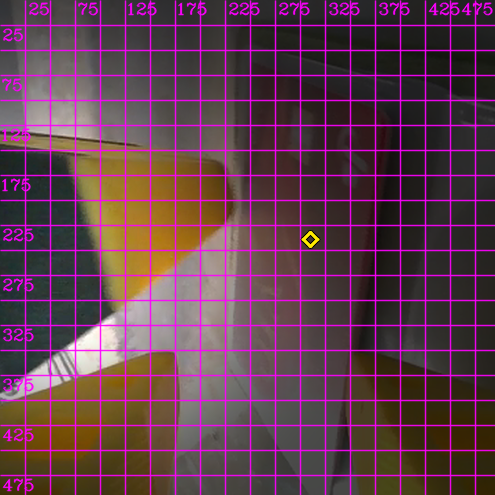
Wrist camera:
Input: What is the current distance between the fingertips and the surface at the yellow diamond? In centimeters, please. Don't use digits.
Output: three centimetres
